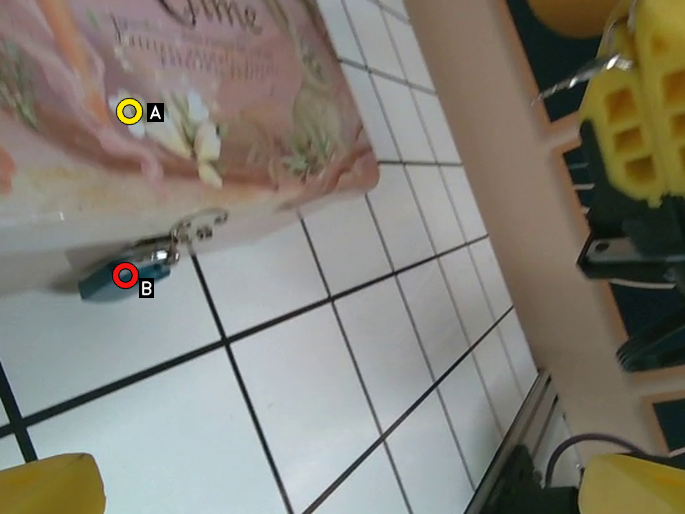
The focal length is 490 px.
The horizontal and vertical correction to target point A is 2.3 in to the left and 2.3 in up.
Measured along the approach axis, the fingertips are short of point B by 3.5 in.
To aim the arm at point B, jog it 3.0 in to the left and 0.1 in up.
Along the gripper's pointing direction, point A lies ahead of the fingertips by 2.9 in.
